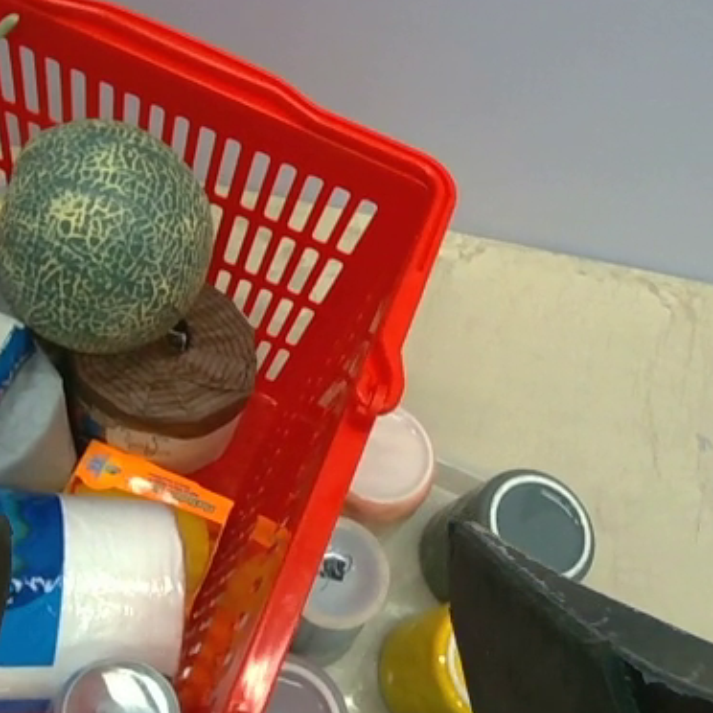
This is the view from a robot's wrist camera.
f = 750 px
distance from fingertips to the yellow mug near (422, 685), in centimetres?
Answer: 34.1 centimeters
